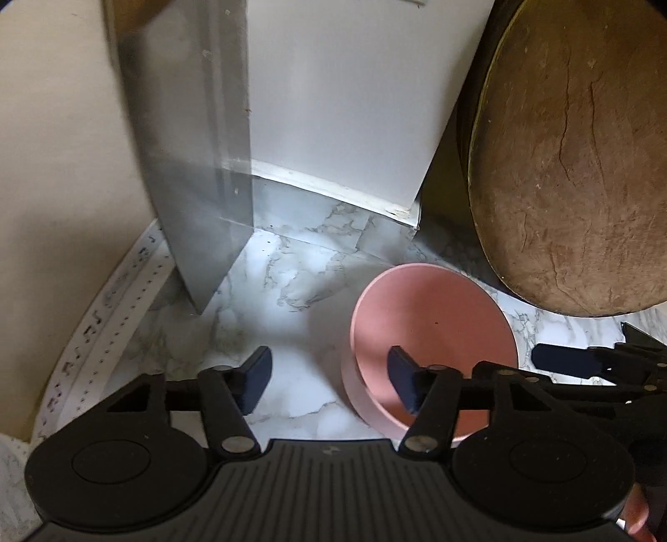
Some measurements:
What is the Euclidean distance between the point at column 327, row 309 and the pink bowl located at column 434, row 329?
8.5 cm
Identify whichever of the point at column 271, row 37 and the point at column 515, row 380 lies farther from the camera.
the point at column 271, row 37
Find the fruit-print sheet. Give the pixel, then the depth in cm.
fruit-print sheet not found
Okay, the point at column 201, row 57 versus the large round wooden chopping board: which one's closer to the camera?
the point at column 201, row 57
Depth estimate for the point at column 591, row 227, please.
17.6 cm
